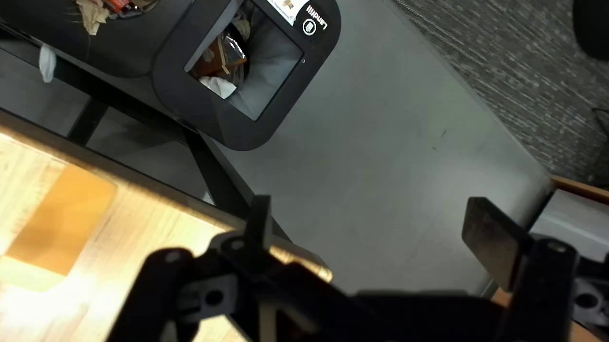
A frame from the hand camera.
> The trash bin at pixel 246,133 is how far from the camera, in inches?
about 30.5 in
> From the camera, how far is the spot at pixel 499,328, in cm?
about 7.3 cm
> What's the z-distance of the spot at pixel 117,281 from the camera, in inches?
about 11.5 in
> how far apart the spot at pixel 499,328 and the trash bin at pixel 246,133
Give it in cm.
about 73.1 cm
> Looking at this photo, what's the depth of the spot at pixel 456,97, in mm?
about 1628 mm
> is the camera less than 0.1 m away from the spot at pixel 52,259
no
